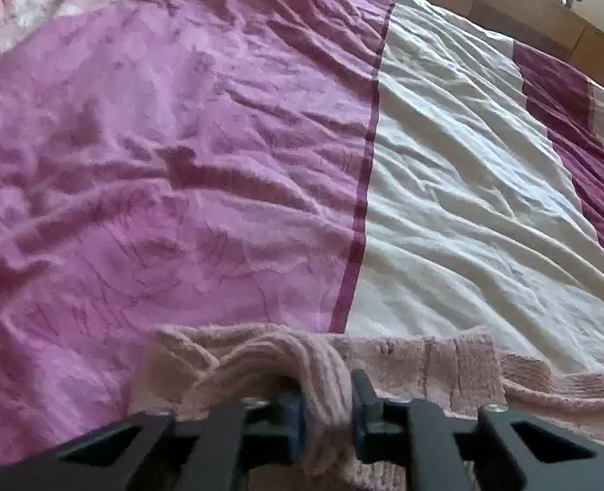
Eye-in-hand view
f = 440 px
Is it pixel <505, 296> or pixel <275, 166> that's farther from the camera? Pixel <275, 166>.
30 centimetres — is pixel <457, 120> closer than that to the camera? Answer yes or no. No.
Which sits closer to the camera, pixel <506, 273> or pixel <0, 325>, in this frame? Pixel <0, 325>.
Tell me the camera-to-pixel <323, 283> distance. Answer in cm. ~26.5 centimetres.
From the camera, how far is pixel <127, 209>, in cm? ~25.8 centimetres.
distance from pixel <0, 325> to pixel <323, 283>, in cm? ~18.3 centimetres.
